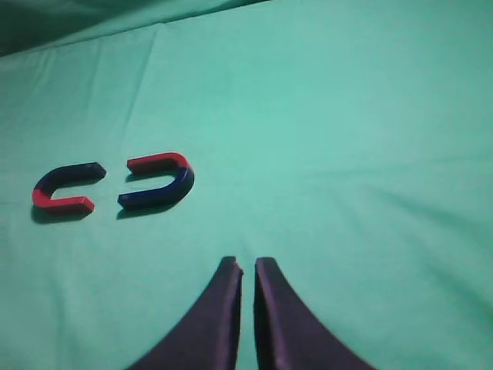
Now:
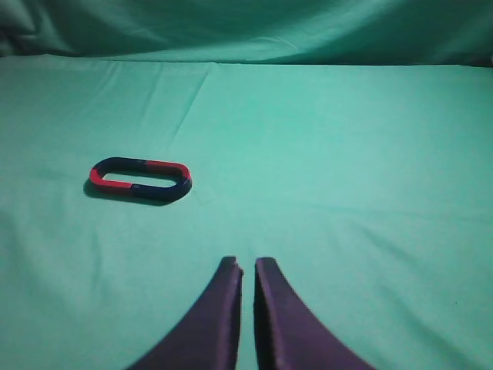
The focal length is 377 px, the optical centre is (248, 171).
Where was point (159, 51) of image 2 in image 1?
[94, 25]
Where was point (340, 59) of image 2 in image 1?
out of view
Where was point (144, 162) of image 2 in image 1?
[94, 165]
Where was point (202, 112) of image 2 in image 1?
[157, 86]
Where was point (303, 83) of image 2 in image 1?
[271, 23]
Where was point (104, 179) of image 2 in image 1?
[52, 198]
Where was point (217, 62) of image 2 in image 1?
[164, 21]
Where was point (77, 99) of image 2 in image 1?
[10, 105]
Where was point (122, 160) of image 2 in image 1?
[69, 170]
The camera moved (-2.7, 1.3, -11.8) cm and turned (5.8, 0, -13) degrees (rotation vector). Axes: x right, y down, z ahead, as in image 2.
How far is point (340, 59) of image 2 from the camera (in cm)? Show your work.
In image 1: out of view, so can't triangulate
Depth ≈ 77.3 cm
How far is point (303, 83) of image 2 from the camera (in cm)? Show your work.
In image 1: (271, 23)
Lens distortion: small
Corrected for the turn = (271, 23) rotated by (-5.8, 0, 13) degrees = (298, 74)
Disparity in y = 74 - 83 = -9 px, too small to triangulate
Depth ≈ 72.7 cm
